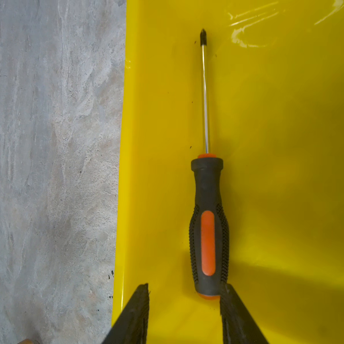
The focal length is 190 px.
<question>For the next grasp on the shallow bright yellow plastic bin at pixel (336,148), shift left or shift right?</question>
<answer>Right.</answer>
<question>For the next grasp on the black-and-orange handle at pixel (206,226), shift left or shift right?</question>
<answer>Right.</answer>
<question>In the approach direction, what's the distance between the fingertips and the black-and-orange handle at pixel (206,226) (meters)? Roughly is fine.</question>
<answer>0.04 meters.</answer>
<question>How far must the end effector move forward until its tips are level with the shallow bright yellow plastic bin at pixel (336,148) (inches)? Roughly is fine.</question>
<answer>2 inches.</answer>
